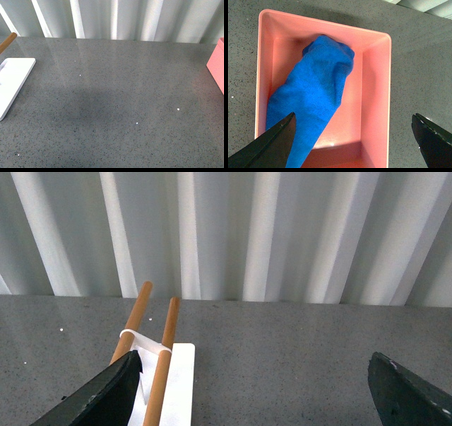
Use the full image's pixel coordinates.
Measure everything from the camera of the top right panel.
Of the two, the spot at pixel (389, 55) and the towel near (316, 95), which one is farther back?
The spot at pixel (389, 55).
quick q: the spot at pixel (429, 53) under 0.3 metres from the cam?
No.
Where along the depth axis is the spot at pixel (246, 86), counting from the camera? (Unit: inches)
11.3 inches.
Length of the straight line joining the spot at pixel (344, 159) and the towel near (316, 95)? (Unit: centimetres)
20.7 centimetres.
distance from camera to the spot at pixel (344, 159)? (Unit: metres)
0.356 metres.
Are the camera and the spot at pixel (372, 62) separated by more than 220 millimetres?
Yes.
